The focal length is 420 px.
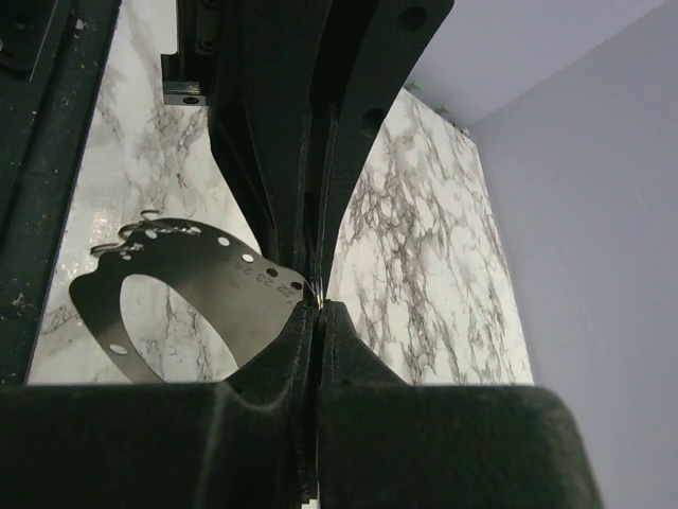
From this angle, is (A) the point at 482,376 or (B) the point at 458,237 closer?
(A) the point at 482,376

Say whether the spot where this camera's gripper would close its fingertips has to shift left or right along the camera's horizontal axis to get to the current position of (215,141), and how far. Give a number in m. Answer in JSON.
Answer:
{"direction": "left", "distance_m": 0.045}

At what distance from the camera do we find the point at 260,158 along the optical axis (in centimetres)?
12.6

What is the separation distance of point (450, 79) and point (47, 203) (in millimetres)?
747

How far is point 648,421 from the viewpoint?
58.3 centimetres

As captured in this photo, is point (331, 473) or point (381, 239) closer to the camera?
point (331, 473)

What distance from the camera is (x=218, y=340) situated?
1.104 feet

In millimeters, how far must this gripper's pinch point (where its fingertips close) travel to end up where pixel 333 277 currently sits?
304

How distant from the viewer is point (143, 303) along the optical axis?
0.306 m

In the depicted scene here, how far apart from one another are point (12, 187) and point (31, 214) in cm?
2.1

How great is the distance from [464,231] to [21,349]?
624mm

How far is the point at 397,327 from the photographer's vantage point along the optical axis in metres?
0.499

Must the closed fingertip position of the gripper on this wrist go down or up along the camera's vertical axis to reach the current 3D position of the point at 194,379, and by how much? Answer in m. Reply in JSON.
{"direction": "down", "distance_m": 0.072}

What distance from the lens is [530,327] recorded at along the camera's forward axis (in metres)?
0.744

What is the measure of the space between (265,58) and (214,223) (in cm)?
28.8

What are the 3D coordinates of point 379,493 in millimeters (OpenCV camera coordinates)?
(3, 16, 28)

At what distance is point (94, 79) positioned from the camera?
353mm

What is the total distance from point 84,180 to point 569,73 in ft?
2.805

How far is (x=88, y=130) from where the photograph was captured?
0.324 metres

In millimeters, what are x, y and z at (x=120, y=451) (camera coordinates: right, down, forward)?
(-16, 14, 30)

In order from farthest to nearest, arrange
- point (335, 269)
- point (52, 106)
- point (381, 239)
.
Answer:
point (381, 239) > point (335, 269) > point (52, 106)

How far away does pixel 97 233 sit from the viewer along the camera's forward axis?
301 millimetres

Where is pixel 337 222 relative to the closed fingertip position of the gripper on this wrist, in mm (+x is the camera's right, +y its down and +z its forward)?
(4, -32, 1)

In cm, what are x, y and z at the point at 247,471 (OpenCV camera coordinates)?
(-1.1, 2.4, 4.6)

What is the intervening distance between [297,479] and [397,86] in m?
0.105

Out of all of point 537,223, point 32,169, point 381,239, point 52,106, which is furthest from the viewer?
point 537,223
